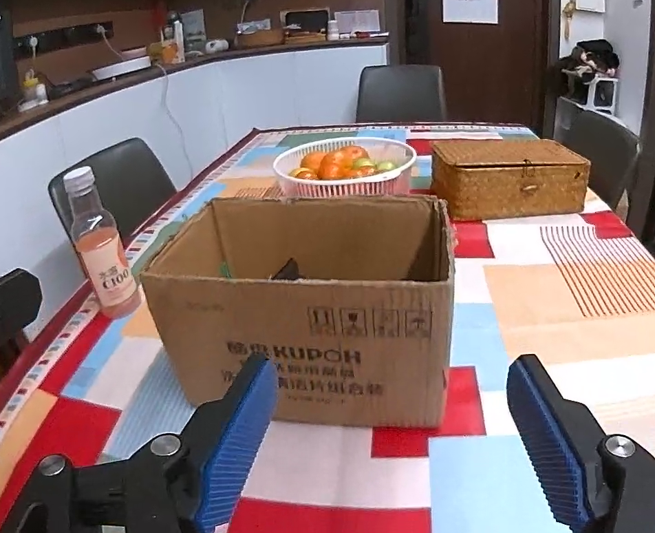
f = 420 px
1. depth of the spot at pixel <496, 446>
Approximately 1.0 feet.
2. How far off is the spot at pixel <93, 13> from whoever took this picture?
Approximately 5.0 feet.
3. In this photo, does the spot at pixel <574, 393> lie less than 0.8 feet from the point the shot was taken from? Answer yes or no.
No.
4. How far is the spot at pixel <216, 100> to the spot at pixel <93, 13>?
Approximately 2.7 feet.
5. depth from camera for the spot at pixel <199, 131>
Approximately 6.3 feet.
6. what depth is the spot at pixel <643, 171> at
Approximately 5.2 feet.
